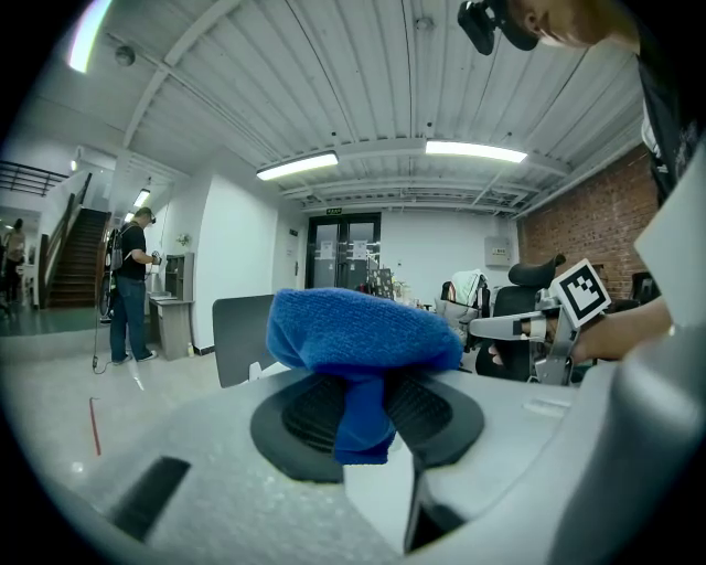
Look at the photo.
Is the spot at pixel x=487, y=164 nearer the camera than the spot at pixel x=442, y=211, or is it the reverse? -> The spot at pixel x=487, y=164.
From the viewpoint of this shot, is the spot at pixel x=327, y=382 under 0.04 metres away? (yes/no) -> No.
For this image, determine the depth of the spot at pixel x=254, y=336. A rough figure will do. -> 0.4 metres.
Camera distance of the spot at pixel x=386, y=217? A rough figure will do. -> 3.7 metres.
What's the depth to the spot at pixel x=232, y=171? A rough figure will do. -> 1.9 metres.
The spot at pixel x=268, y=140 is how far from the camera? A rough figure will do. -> 1.7 metres.
